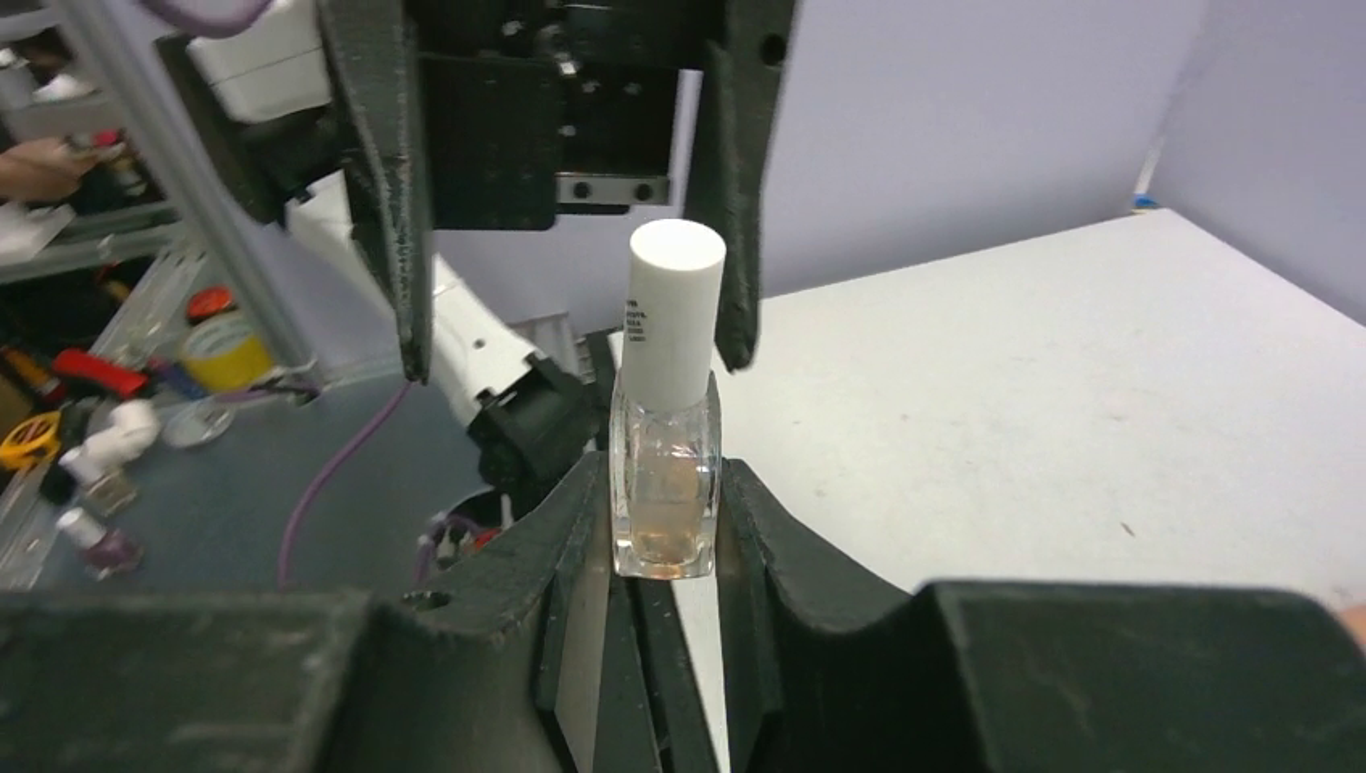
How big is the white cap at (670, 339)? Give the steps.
Actual size ~ 3.2 cm
Edge pixels: (665, 409), (680, 219)
Size in the image = sqrt((680 - 665)**2 + (409 - 219)**2) = 191 px
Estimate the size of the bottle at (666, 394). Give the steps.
Actual size ~ 6.6 cm
Edge pixels: (662, 579), (670, 220)
Size in the image = sqrt((670 - 662)**2 + (579 - 220)**2) = 359 px
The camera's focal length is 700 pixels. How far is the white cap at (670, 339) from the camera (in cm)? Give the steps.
Distance = focal length * actual size / size in the image = 700 * 3.2 / 191 = 11.7 cm
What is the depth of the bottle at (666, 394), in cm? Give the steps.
Distance = focal length * actual size / size in the image = 700 * 6.6 / 359 = 12.9 cm
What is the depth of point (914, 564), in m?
0.527
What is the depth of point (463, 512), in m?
0.610
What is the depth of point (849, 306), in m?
0.777
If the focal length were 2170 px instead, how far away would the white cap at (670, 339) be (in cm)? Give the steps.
Distance = focal length * actual size / size in the image = 2170 * 3.2 / 191 = 36.4 cm
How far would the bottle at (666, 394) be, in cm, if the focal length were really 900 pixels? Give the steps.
Distance = focal length * actual size / size in the image = 900 * 6.6 / 359 = 16.5 cm
